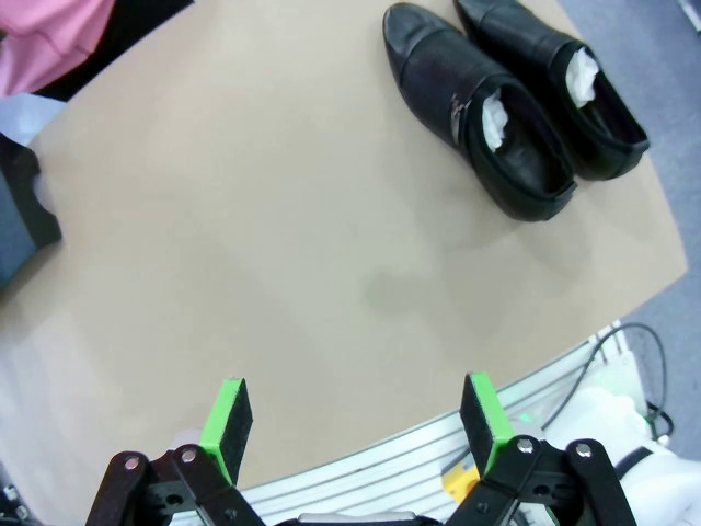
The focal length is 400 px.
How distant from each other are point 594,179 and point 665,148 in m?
1.27

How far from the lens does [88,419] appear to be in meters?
0.47

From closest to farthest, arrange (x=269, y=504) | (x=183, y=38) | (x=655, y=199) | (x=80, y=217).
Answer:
(x=655, y=199), (x=183, y=38), (x=80, y=217), (x=269, y=504)

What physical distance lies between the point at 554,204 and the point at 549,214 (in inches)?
0.72

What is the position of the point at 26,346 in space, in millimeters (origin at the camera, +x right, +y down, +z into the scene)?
(-519, 122, 478)

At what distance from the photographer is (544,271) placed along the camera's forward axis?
0.39 m

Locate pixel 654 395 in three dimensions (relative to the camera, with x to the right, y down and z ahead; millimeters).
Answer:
(1109, 453, 1096)

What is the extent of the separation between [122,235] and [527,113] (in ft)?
1.55

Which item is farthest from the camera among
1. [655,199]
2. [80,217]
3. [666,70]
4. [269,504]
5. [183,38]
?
[666,70]

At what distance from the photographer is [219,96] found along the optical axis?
419mm

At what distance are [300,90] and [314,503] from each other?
60.1 centimetres

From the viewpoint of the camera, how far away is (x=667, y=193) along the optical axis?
3.693 ft

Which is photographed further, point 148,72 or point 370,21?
point 148,72

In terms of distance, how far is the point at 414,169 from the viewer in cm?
39.8

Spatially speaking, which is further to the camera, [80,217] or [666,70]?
[666,70]

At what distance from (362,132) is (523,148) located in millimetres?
166

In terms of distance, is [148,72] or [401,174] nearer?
[401,174]

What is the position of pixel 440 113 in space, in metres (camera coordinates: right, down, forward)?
(0.084, -0.146, 0.345)

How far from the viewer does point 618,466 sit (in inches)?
12.84

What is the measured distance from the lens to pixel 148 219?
437 mm

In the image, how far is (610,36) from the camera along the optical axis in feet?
3.66

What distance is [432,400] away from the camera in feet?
1.34

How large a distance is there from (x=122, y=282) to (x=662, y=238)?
2.177ft
